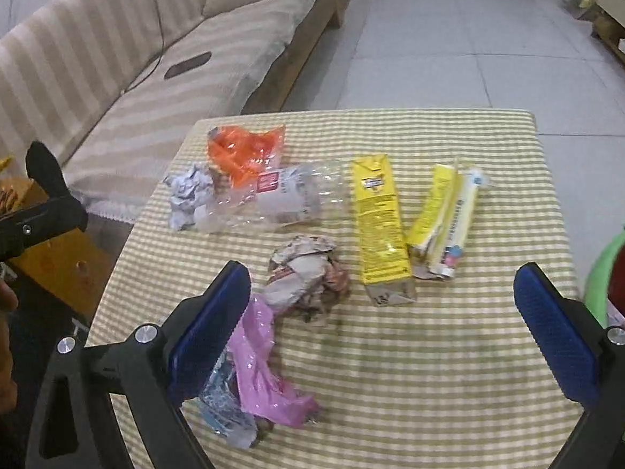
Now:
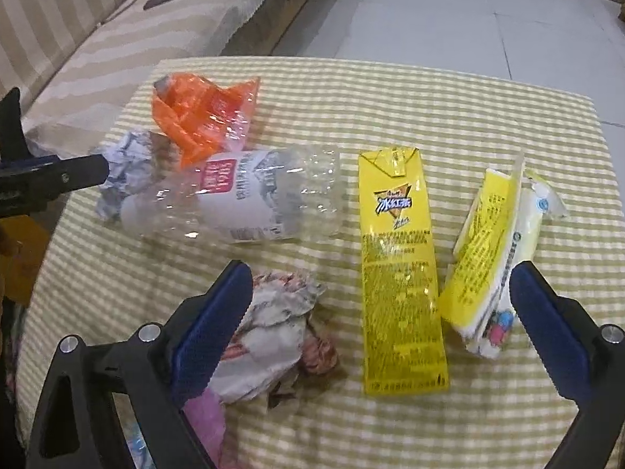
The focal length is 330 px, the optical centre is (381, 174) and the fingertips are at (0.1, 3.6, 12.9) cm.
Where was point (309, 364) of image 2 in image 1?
[329, 281]
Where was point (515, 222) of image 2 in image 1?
[457, 193]
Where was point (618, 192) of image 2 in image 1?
[548, 171]
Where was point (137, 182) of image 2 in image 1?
[203, 198]
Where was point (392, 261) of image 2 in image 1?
[373, 211]
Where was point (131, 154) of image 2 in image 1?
[198, 180]
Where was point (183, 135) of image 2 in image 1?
[235, 166]
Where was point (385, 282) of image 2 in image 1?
[370, 221]
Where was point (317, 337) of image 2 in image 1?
[334, 266]
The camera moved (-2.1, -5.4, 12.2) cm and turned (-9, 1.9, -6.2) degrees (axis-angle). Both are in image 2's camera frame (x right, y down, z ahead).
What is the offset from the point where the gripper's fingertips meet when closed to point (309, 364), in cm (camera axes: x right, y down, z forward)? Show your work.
Match in image 1: (329, 281)
Lens distortion: too large to triangulate
Depth ~ 14.1 cm
Right of the camera ~ -3.6 cm
Down from the camera ~ 9.4 cm
From the fingertips = (right, down, depth) - fingertips = (-3.6, 9.4, 14.1) - (0.1, 3.6, 12.9) = (-3.7, 5.8, 1.2) cm
If I closed now, would that point be between the fingertips? no
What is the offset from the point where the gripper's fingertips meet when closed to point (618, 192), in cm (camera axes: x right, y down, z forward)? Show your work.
Match in image 1: (548, 171)
Lens distortion: too large to triangulate
Depth ~ 23.5 cm
Right of the camera ~ 20.9 cm
Down from the camera ~ 1.6 cm
From the fingertips = (right, down, depth) - fingertips = (20.9, 1.6, 23.5) - (0.1, 3.6, 12.9) = (20.8, -2.0, 10.6) cm
If I closed now, would that point be between the fingertips? no
